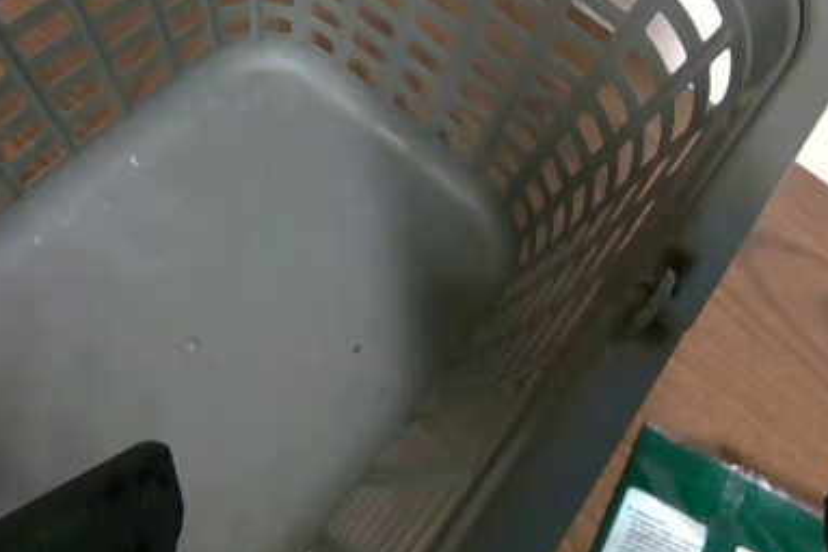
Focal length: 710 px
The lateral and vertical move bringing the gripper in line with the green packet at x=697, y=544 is eleven centimetres to the right and twenty-six centimetres down.
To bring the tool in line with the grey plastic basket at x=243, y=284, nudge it left.
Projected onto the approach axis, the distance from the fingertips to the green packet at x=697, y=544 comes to twenty-two centimetres.
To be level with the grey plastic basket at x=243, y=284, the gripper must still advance twenty-seven centimetres.
